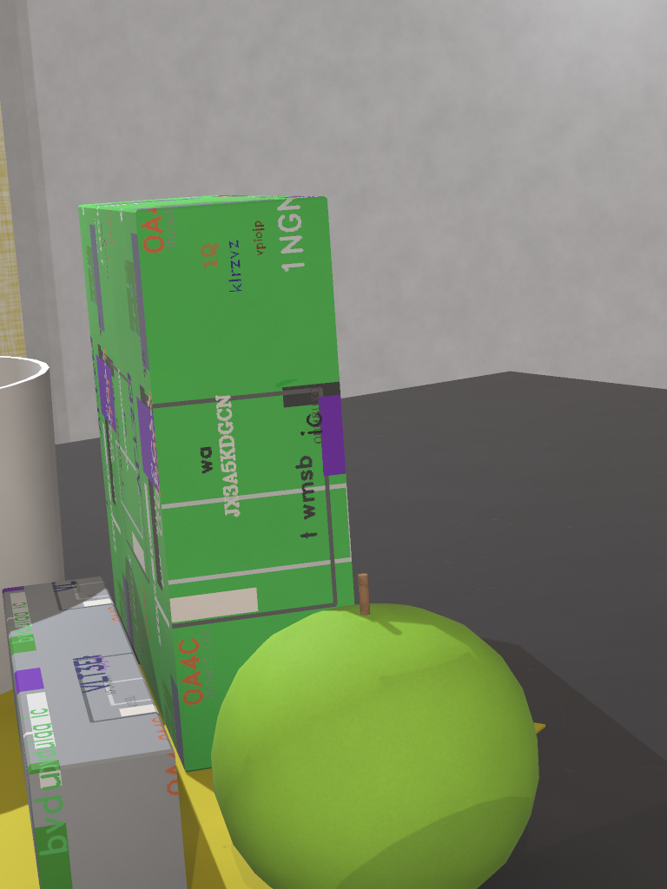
Q: Say which is more distant from the camera: the box near <90, 744> or the point at <153, 442>. Reply in plain English.
A: Between the box near <90, 744> and the point at <153, 442>, the object deeper in the scene is the point at <153, 442>.
Q: Looking at this photo, what's the depth of the point at <386, 661>, in inches? Reply in plain English.
A: The camera sees the point at <386, 661> at a depth of 14.6 in.
Q: Give the depth of the point at <624, 75> relative to the camera. Measure in inches. Reply in plain English.
A: The camera depth at the point at <624, 75> is 114.4 in.
Q: What is the distance between the point at <386, 661> and the box near <90, 744>, measured point to point, in inches? Reply in plain English.
A: Measured in 3D, the distance from the point at <386, 661> to the box near <90, 744> is 3.5 in.
Q: Compared with the point at <637, 12>, is the point at <333, 644> farther from the camera?
A: Nope
Q: Distance of the point at <333, 644> relative to the point at <153, 442>, in inches? Reply in plain English.
A: Between the point at <153, 442> and the point at <333, 644>, the distance is 5.2 in.
